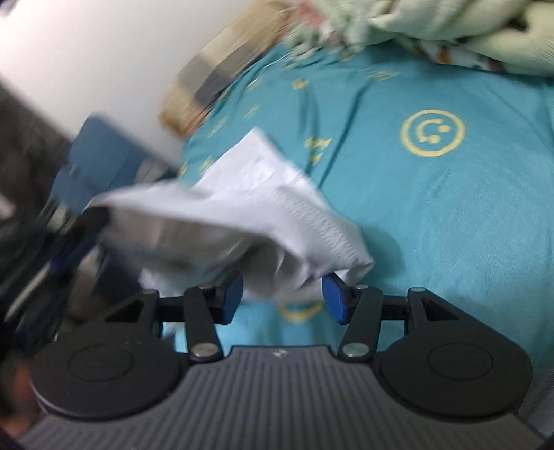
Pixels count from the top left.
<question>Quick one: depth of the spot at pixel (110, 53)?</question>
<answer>about 35.4 in</answer>
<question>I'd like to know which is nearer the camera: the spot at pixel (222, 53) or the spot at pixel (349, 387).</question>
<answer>the spot at pixel (349, 387)</answer>
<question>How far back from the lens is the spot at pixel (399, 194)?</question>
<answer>about 8.4 in</answer>
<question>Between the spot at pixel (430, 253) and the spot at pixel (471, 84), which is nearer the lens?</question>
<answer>the spot at pixel (430, 253)</answer>
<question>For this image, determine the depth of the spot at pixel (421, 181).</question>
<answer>about 8.1 in</answer>
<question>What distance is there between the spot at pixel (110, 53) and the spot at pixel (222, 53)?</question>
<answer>about 25.4 in</answer>
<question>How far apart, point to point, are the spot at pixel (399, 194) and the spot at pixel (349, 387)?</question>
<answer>about 7.9 in</answer>
